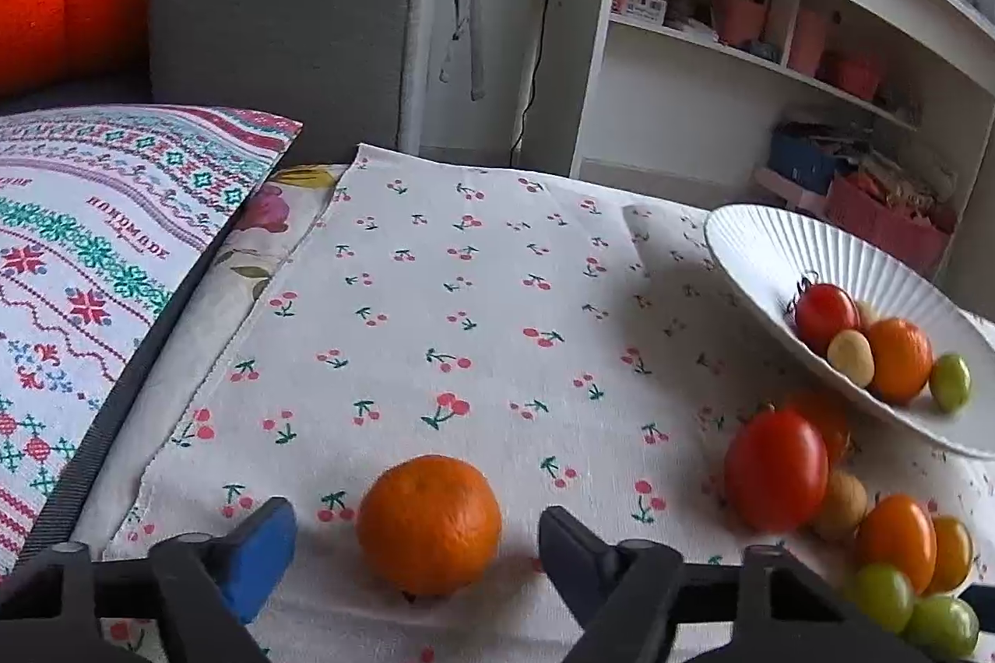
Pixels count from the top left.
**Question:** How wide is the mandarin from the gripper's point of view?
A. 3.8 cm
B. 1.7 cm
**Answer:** A.

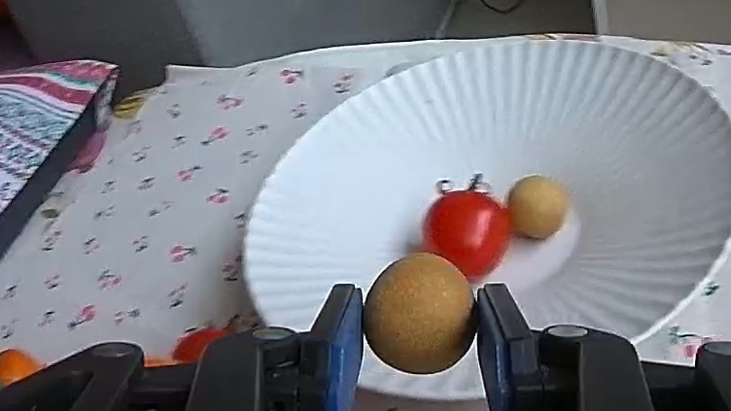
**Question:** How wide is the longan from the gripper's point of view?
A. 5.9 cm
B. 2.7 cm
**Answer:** B.

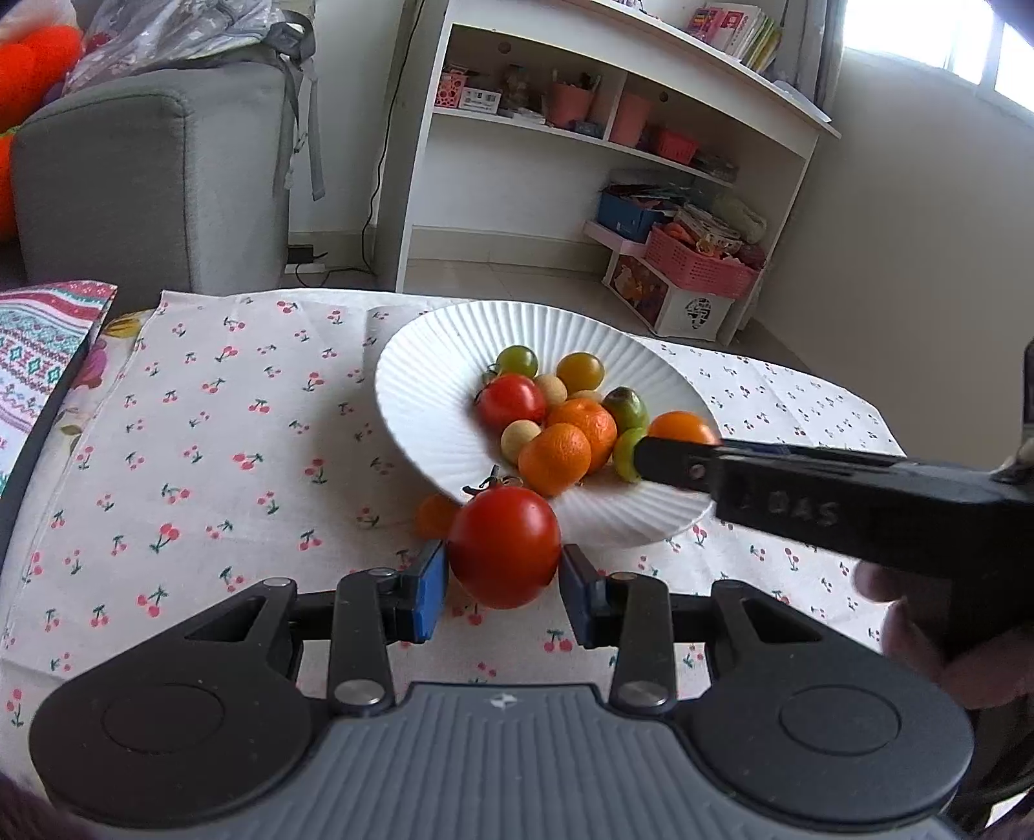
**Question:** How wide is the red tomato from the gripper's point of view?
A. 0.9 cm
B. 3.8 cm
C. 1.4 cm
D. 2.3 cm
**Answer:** B.

